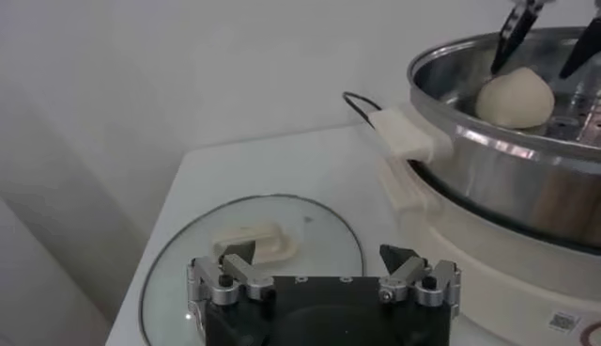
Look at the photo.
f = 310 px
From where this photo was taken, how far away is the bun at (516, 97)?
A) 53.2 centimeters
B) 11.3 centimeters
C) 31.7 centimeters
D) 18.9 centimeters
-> C)
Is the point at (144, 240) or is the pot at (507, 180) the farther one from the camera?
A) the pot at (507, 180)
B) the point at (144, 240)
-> B)
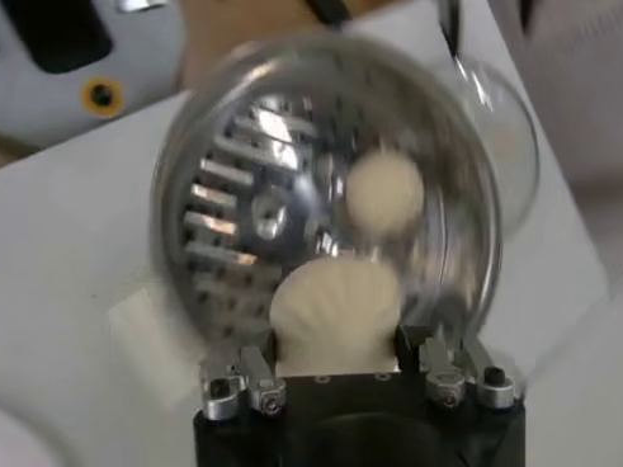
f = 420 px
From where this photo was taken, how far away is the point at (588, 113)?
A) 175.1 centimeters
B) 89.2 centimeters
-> B)
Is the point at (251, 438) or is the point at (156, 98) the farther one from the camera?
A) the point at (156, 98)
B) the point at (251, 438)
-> A)
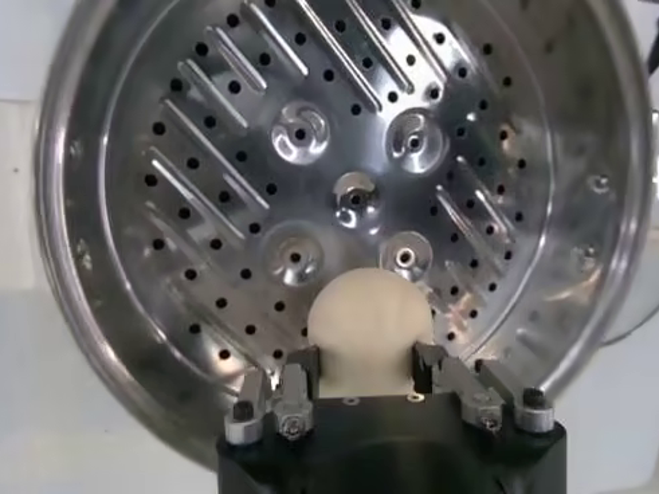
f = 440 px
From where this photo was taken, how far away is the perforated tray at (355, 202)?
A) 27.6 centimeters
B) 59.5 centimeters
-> A)
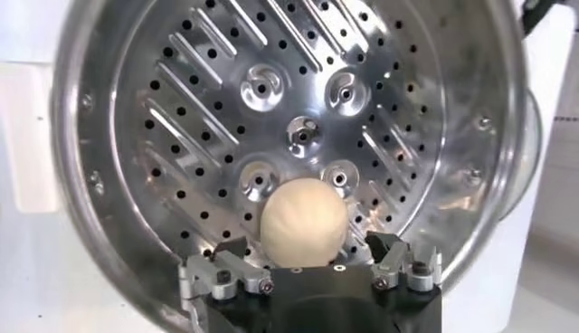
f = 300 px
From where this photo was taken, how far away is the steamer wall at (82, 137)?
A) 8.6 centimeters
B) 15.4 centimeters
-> B)
